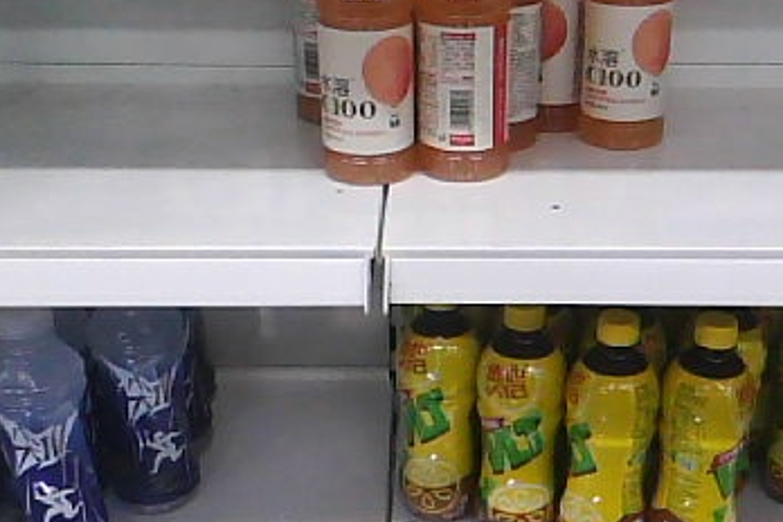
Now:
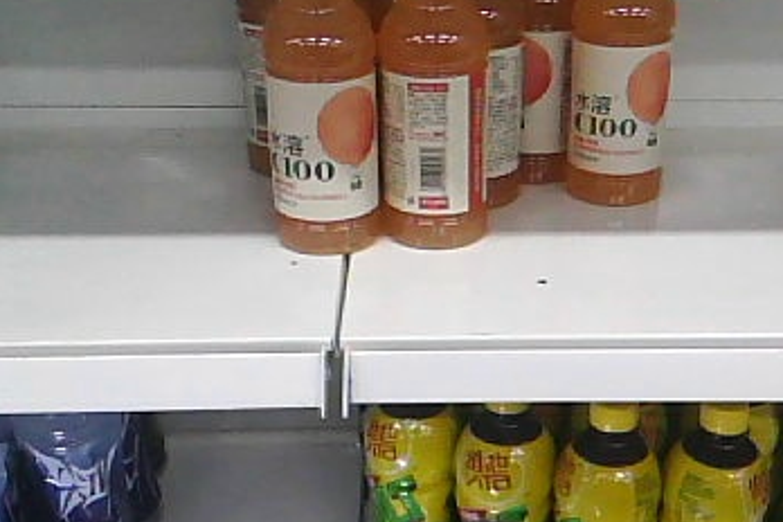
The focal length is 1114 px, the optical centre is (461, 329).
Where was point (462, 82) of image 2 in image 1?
[487, 32]
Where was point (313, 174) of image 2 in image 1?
[358, 112]
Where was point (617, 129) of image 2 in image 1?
[624, 80]
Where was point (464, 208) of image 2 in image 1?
[488, 145]
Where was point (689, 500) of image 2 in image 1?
[684, 408]
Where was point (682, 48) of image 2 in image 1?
[682, 13]
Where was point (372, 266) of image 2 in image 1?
[407, 195]
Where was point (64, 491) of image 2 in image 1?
[132, 401]
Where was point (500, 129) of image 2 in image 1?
[521, 78]
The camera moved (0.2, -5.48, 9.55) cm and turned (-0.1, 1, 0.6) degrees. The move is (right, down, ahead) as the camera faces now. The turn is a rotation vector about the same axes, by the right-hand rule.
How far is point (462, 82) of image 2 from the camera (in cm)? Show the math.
In image 1: (487, 32)
Lens distortion: small
Without the rotation = (487, 32) rotated by (0.1, -1, -0.6) degrees = (464, 30)
Parallax in y = 30 - 82 = -52 px
Pixels from centre = 30 - 329 = -299 px
Depth = (focal length * move down - pixels from centre * move ahead) / parallax = (1114 * (-5.48) - (-299) * 9.55) / (-52) = (-6104.72 - (-2855.45)) / (-52) = -3249.27 / (-52) = 62.5 cm
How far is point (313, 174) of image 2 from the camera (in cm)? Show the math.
In image 1: (358, 112)
Lens distortion: small
Without the rotation = (358, 112) rotated by (0.1, -1, -0.6) degrees = (336, 111)
Parallax in y = 111 - 174 = -63 px
Pixels from centre = 111 - 329 = -218 px
Depth = (focal length * move down - pixels from centre * move ahead) / parallax = (1114 * (-5.48) - (-218) * 9.55) / (-63) = (-6104.72 - (-2081.9)) / (-63) = -4022.82 / (-63) = 63.9 cm
